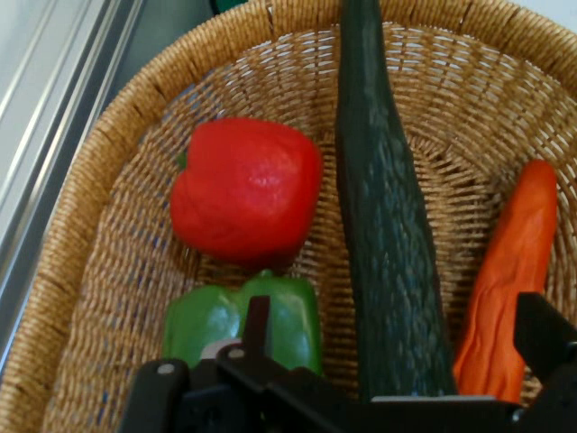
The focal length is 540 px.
Q: If I pad the canvas so the cucumber near (406,356) ends up centred, which side needs the extra padding, right or left?
A: Right.
Q: Someone told to hand over the right one of the green pepper near (207,316) and the orange carrot near (489,367), as seen in this photo, gives the green pepper near (207,316). Was that wrong?
A: Yes.
Q: In standard image coordinates, is the x value of the cucumber near (406,356) less than half the image width?
A: No.
Q: Switching this landscape shot to portrait by rotating it 90 degrees to the left, is the green pepper near (207,316) above or below the orange carrot near (489,367)?
A: Below.
